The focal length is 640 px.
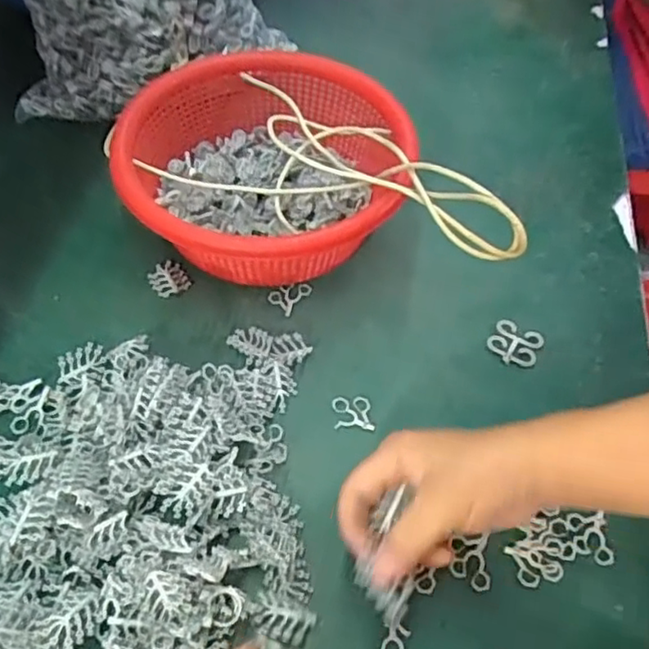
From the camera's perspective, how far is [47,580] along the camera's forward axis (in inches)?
14.40

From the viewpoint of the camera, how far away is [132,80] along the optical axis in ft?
1.925

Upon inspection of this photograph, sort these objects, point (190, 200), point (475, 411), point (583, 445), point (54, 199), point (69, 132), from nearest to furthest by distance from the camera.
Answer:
point (583, 445) → point (475, 411) → point (190, 200) → point (54, 199) → point (69, 132)

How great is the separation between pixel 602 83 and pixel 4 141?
0.598 m

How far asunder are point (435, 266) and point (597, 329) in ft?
0.438

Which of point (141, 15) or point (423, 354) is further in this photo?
point (141, 15)

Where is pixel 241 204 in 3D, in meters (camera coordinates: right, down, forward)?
(-0.066, -0.096, 0.513)

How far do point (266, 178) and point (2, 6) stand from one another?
1.234 ft

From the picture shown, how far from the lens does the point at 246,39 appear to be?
635mm

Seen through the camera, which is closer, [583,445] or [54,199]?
[583,445]

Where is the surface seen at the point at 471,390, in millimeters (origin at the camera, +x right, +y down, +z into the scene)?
(107, 48, 463)

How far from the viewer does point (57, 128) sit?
623 mm

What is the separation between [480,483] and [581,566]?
122mm

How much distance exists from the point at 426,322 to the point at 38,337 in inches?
11.69

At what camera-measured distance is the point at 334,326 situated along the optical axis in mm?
495

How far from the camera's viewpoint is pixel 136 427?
41.0 cm

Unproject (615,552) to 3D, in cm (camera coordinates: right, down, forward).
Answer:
(17.9, 14.1, 39.5)

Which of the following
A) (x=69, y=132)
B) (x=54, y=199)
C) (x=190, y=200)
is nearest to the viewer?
(x=190, y=200)

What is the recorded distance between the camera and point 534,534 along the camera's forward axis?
40.2cm

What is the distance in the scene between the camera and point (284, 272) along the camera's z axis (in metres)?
0.482

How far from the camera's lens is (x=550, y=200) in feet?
1.909

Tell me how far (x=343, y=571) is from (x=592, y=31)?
2.069 feet

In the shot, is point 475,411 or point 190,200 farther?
point 190,200
